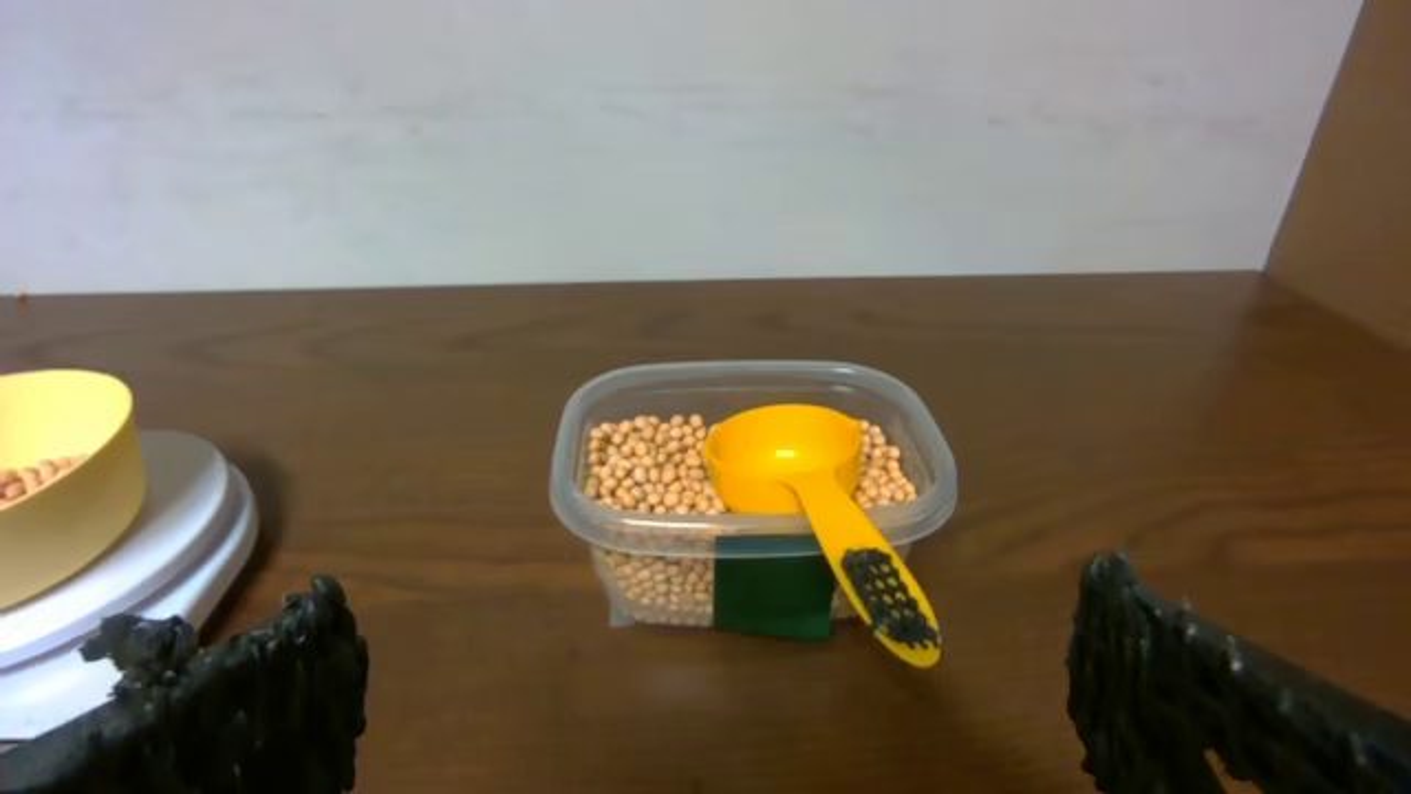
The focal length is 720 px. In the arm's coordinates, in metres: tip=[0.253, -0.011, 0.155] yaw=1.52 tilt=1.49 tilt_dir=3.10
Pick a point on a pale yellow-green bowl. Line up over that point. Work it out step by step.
Pale yellow-green bowl: pixel (67, 406)
Spot straight below the gripper: below the image
Gap right in the image: about -0.290 m
Gap up in the image: about 0.209 m
Image right, in the arm's axes = (cos(yaw), sin(yaw)) = (cos(1.52), sin(1.52)) = (0.051, 0.999)
Image up, in the arm's axes = (-sin(yaw), cos(yaw)) = (-0.999, 0.051)
Move = gap right * image right + gap up * image up = -0.290 * (0.051, 0.999) + 0.209 * (-0.999, 0.051) = (-0.224, -0.279) m
Target = tip + move = (0.253, -0.011) + (-0.224, -0.279) = (0.029, -0.290) m
Length of the move = sqrt((-0.224)^2 + (-0.279)^2) = 0.358 m
Lined up before the move (within 0.02 m)? 0.358 >= 0.02, so no
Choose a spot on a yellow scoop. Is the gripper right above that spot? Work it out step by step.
Yellow scoop: pixel (785, 448)
Spot straight below the gripper: below the image
Gap right in the image: about 0.036 m
Gap up in the image: about 0.200 m
Image right, in the arm's axes = (cos(yaw), sin(yaw)) = (cos(1.52), sin(1.52)) = (0.051, 0.999)
Image up, in the arm's axes = (-sin(yaw), cos(yaw)) = (-0.999, 0.051)
Move = gap right * image right + gap up * image up = 0.036 * (0.051, 0.999) + 0.200 * (-0.999, 0.051) = (-0.198, 0.046) m
Target = tip + move = (0.253, -0.011) + (-0.198, 0.046) = (0.055, 0.035) m
Length of the move = sqrt((-0.198)^2 + 0.046^2) = 0.203 m
Lined up (within 0.02 m)? 0.203 >= 0.02, so no
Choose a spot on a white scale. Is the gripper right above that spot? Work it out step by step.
White scale: pixel (164, 574)
Spot straight below the gripper: below the image
Gap right in the image: about -0.219 m
Gap up in the image: about 0.145 m
Image right, in the arm's axes = (cos(yaw), sin(yaw)) = (cos(1.52), sin(1.52)) = (0.051, 0.999)
Image up, in the arm's axes = (-sin(yaw), cos(yaw)) = (-0.999, 0.051)
Move = gap right * image right + gap up * image up = -0.219 * (0.051, 0.999) + 0.145 * (-0.999, 0.051) = (-0.156, -0.211) m
Target = tip + move = (0.253, -0.011) + (-0.156, -0.211) = (0.097, -0.222) m
Length of the move = sqrt((-0.156)^2 + (-0.211)^2) = 0.262 m
Lined up (within 0.02 m)? 0.262 >= 0.02, so no
